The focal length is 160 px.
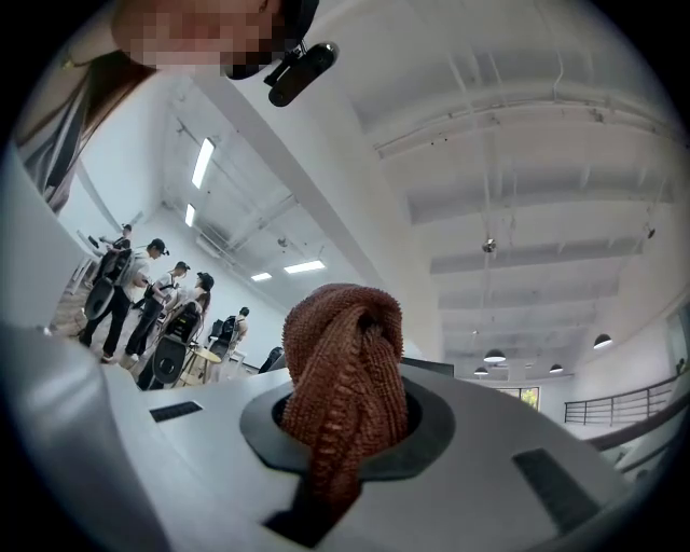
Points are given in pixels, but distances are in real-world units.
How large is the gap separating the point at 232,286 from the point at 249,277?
0.81 m

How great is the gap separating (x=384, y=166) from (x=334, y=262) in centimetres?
295.3

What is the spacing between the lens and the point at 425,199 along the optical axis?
7.704 feet

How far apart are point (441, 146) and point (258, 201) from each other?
372.8cm

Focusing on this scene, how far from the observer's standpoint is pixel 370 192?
163.4 cm

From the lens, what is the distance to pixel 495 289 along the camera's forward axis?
3.27 metres

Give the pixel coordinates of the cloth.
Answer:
(345, 368)

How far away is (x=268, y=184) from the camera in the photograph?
2870mm

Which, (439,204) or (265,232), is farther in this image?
(265,232)

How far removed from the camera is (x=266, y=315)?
22.737ft

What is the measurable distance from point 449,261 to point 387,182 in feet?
7.62

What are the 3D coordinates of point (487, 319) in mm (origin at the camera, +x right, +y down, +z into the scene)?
(4367, 1309, 4086)

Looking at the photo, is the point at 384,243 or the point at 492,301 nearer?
the point at 384,243

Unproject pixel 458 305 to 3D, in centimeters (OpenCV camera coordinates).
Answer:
(321.8, 81.1, 417.5)

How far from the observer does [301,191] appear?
3.560 ft

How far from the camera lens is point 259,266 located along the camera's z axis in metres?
6.32

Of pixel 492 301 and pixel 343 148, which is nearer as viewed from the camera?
pixel 343 148

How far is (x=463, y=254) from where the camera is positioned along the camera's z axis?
3017mm
